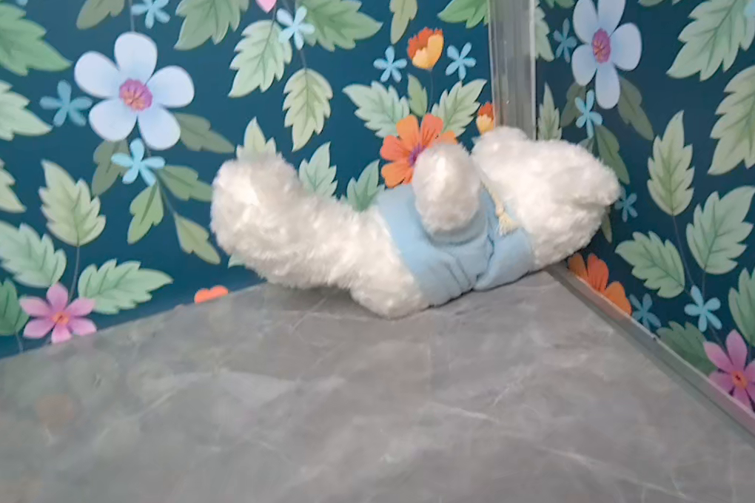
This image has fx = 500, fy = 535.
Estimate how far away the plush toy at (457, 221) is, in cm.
35.3
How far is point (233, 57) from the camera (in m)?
0.42
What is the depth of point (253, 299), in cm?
47.0
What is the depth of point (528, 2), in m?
0.46
